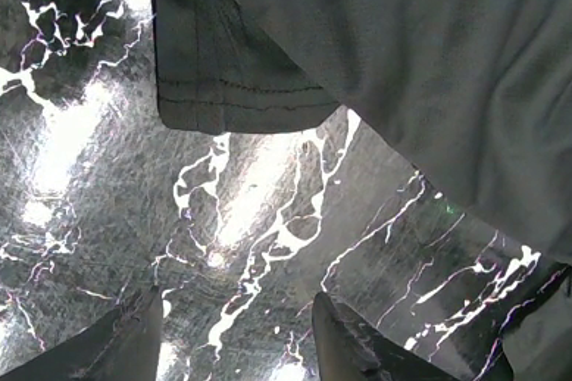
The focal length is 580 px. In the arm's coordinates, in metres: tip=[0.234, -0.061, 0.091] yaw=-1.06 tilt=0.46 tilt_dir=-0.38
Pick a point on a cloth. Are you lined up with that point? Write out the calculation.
Cloth: pixel (512, 19)
Going straight down, the gripper lands at: (159, 163)
Error right in the picture: about 0.151 m
Error up in the picture: about 0.042 m
Picture right, in the arm's axes = (cos(yaw), sin(yaw)) = (cos(-1.06), sin(-1.06)) = (0.489, -0.872)
Picture up, in the arm's axes = (-sin(yaw), cos(yaw)) = (0.872, 0.489)
Move = error right * picture right + error up * picture up = 0.151 * (0.489, -0.872) + 0.042 * (0.872, 0.489) = (0.110, -0.111) m
New position = tip + move = (0.234, -0.061) + (0.110, -0.111) = (0.344, -0.172) m
Distance to move = sqrt(0.110^2 + (-0.111)^2) = 0.156 m
Lined up (within 0.02 m)? 0.156 >= 0.02, so no
